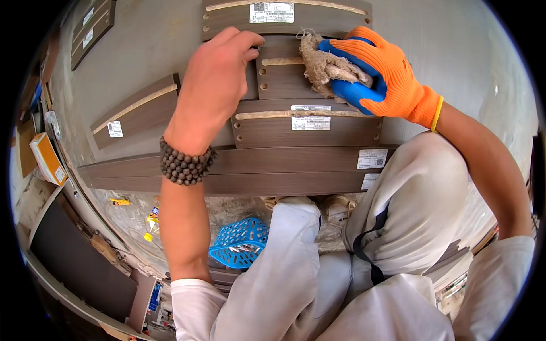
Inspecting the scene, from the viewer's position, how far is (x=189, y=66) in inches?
5.64

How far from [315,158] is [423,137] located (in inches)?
7.21

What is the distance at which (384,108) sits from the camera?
0.565 feet

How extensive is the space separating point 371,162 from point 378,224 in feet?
0.40

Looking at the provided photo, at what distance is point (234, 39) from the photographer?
13.6 centimetres

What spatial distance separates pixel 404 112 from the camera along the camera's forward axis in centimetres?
17.9

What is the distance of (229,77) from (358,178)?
288mm

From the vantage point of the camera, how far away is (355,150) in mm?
284

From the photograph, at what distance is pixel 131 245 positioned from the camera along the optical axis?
948 millimetres

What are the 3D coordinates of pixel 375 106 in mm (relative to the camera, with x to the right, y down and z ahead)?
(115, -82, 173)

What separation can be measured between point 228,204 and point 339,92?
0.52 meters

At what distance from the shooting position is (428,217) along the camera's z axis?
0.497 ft

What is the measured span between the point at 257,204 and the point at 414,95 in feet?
1.75

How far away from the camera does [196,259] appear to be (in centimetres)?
24.4

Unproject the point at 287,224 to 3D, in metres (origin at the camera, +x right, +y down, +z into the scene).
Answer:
(0.018, 0.097, 0.335)

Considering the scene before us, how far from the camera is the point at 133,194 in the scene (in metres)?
0.61

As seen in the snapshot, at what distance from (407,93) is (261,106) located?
0.21m

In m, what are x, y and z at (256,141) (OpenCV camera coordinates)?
(-0.036, -0.055, 0.282)
